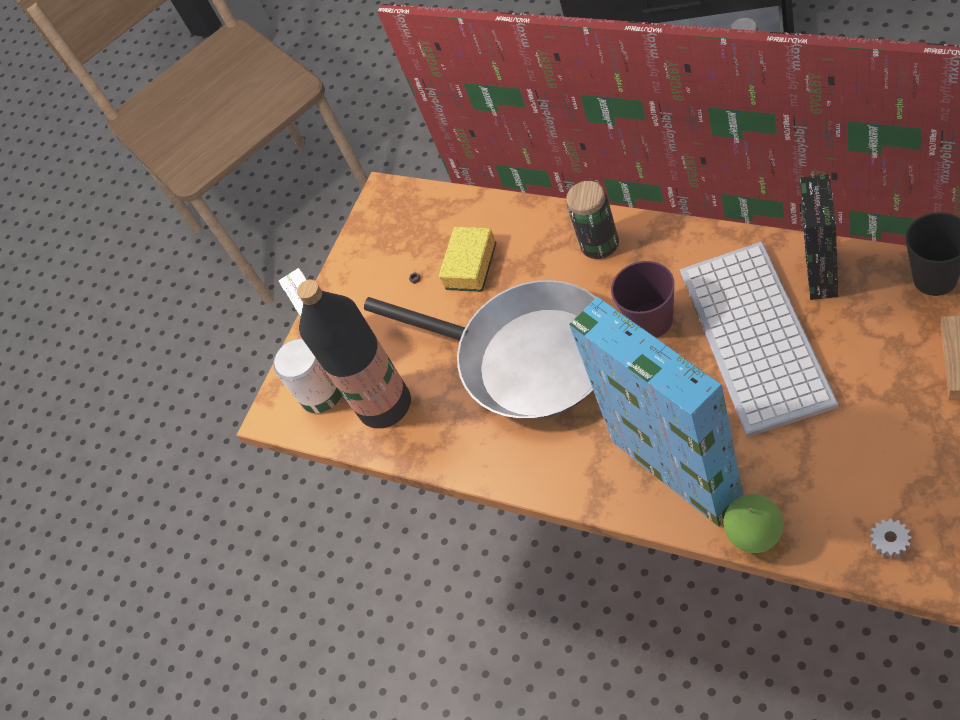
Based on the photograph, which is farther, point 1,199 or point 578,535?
point 1,199

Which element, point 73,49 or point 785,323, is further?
point 73,49

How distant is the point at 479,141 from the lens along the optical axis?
7.448 ft

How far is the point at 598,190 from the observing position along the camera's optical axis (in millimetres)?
1791

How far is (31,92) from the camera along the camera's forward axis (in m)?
3.882

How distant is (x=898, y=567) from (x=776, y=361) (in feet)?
1.091

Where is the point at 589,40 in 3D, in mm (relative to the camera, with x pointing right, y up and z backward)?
(175, 512, -1922)

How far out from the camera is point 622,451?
169.5 centimetres

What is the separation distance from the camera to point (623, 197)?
2.255 meters

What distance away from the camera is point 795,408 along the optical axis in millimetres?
1640

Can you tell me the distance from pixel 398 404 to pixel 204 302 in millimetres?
1544

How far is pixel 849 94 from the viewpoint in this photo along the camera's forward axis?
71.44 inches

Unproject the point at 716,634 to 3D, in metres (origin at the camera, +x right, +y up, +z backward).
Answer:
(0.467, -0.542, -2.371)

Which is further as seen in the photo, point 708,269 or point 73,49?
point 73,49

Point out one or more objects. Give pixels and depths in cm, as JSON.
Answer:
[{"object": "jar", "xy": [592, 219], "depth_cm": 179.4}, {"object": "gear", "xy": [894, 532], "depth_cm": 151.6}]

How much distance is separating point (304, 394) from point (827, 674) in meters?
1.166

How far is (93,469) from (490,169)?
1353 millimetres

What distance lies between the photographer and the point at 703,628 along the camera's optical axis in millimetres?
2384
